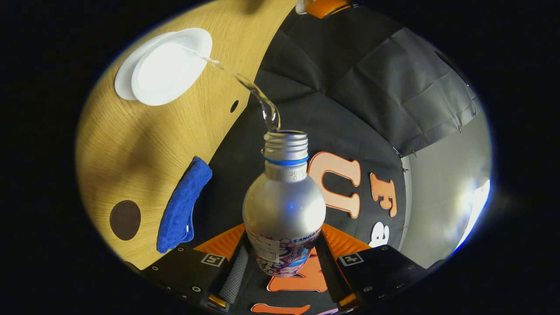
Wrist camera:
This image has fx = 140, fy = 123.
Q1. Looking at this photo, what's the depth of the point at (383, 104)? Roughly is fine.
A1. ~26 inches

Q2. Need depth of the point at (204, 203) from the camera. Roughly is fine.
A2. ~16 inches

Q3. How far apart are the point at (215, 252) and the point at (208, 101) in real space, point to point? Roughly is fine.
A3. ~12 inches

